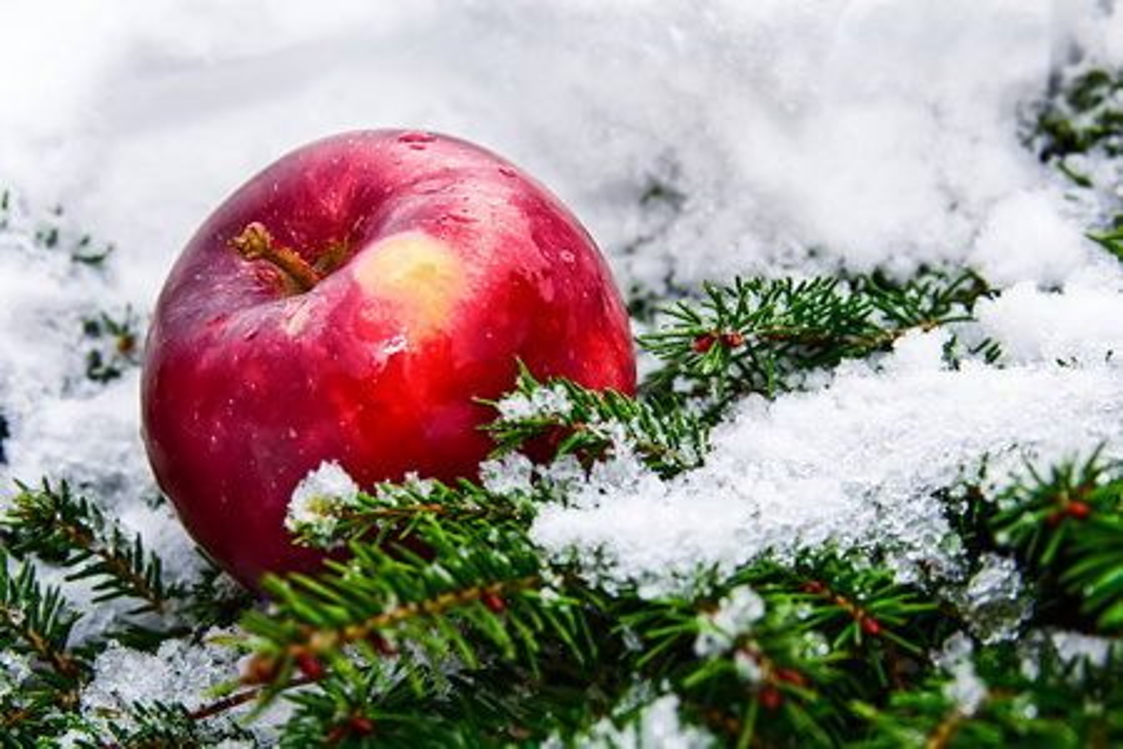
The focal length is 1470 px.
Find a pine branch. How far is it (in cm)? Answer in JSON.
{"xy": [415, 610], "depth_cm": 19.8}
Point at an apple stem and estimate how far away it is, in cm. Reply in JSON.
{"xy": [275, 255], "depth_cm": 26.4}
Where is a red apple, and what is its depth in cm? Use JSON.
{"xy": [363, 330], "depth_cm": 24.2}
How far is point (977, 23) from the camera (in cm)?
33.5
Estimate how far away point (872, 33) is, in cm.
33.4
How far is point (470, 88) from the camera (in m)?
0.357
